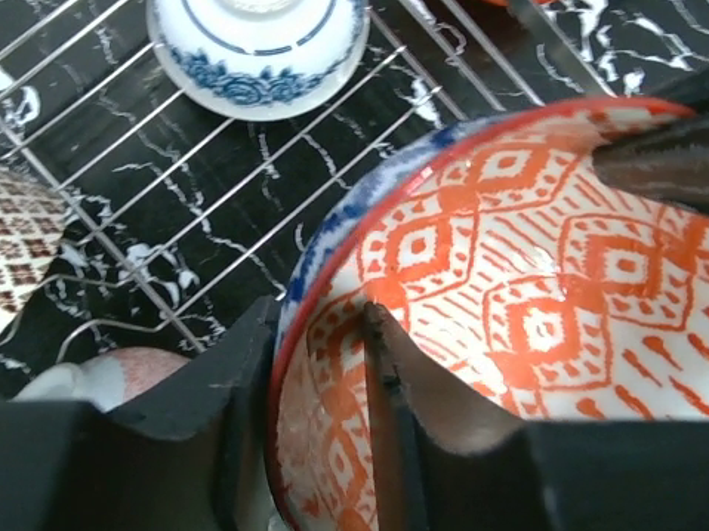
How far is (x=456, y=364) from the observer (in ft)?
0.545

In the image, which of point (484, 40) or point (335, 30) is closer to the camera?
point (335, 30)

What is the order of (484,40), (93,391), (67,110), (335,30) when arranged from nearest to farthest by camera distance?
(93,391), (335,30), (67,110), (484,40)

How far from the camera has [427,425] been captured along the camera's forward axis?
0.071 m

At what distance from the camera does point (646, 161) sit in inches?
4.19

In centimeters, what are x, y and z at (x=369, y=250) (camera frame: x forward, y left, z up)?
(14.3, -0.4, 0.4)

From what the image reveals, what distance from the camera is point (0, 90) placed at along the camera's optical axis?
1.033 ft

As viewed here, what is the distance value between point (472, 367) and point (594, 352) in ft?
0.108

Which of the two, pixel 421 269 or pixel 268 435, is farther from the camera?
pixel 421 269

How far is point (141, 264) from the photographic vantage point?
12.79 inches

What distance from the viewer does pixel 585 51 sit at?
0.361m

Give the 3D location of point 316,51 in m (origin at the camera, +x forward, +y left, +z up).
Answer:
(0.274, 0.019, 0.104)

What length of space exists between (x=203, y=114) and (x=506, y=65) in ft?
0.616

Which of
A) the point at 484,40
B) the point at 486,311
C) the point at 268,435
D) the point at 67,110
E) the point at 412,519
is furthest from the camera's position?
the point at 484,40

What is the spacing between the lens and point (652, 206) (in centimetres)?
14.0

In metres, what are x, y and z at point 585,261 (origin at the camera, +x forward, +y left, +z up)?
(0.155, -0.061, 0.001)

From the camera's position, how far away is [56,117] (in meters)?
0.296

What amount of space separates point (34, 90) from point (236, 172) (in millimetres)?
124

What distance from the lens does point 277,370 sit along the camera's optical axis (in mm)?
103

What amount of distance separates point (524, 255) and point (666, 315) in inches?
1.48

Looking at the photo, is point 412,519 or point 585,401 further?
point 585,401

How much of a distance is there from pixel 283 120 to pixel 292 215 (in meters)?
0.057

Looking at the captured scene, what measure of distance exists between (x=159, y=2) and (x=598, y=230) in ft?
0.759
